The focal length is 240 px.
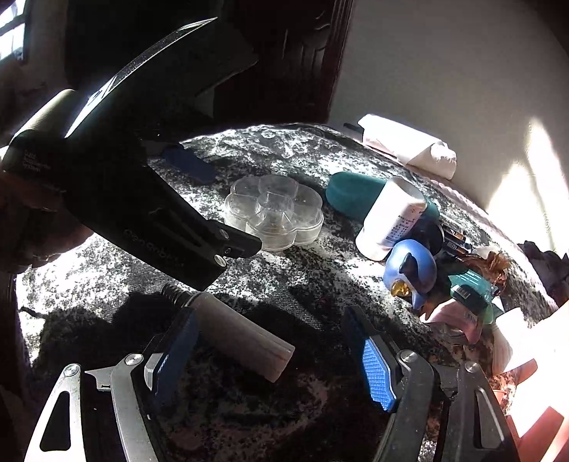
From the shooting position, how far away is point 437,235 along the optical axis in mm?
238

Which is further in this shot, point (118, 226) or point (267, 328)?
point (267, 328)

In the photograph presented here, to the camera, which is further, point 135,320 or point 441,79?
point 441,79

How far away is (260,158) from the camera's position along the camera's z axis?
35.5cm

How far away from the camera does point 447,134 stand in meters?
0.533

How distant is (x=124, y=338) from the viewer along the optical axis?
5.23 inches

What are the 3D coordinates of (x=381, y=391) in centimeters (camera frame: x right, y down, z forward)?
(3.3, 5.2, 6.1)

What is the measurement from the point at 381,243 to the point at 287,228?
94 millimetres

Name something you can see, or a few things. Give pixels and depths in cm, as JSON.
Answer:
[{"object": "grey ribbed stick", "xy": [238, 338], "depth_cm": 13.2}]

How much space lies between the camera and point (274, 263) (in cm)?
21.2

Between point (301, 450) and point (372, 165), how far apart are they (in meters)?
0.437

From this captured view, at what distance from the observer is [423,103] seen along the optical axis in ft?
1.807

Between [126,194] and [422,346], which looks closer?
[126,194]

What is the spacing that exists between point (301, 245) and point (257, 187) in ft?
0.272

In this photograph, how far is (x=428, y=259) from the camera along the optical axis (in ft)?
0.624

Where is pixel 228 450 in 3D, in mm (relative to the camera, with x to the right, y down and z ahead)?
(-33, 135, 97)

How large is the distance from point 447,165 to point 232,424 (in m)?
0.601

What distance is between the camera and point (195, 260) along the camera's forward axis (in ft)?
0.385
